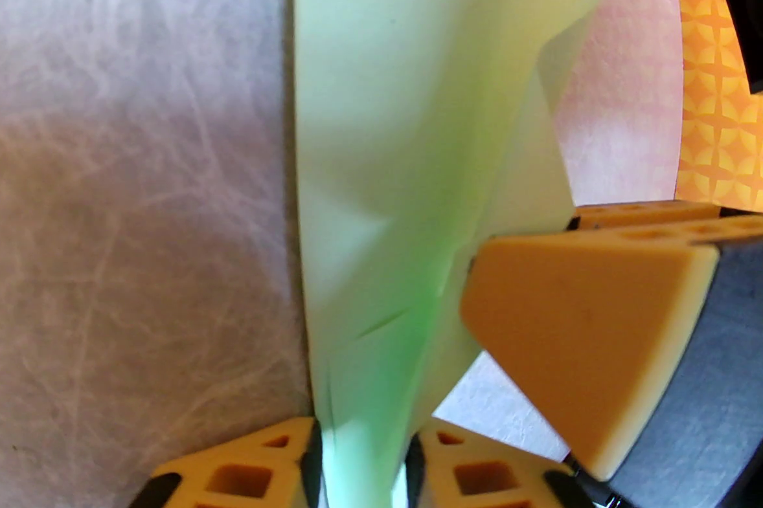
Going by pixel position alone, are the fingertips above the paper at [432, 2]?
No
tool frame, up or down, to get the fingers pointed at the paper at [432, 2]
Up
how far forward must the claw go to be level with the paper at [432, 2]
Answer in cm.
3.3 cm
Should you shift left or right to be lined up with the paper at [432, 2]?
Right
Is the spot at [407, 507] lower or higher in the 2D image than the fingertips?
Lower
